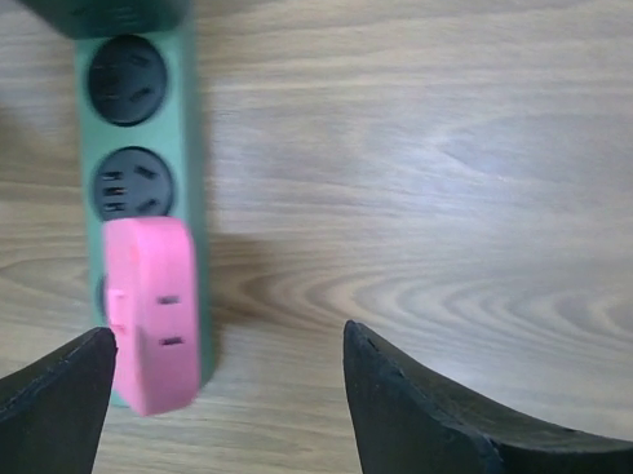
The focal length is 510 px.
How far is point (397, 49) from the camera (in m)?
0.221
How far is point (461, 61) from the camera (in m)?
0.217
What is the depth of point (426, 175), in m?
0.223
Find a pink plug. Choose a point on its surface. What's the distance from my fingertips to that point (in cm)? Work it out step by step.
Where the fingertips would meet: at (227, 337), depth ≈ 14.9 cm
Pink plug: at (155, 313), depth ≈ 15.5 cm
Ahead = object depth − fingertip depth = 15.5 − 14.9 = 0.6 cm
Right of the fingertips ≈ -2.2 cm
Down from the fingertips ≈ -0.6 cm
Distance = √(ahead² + right² + down²) = √(0.6² + (-2.2)² + (-0.6)²) = 2.4 cm
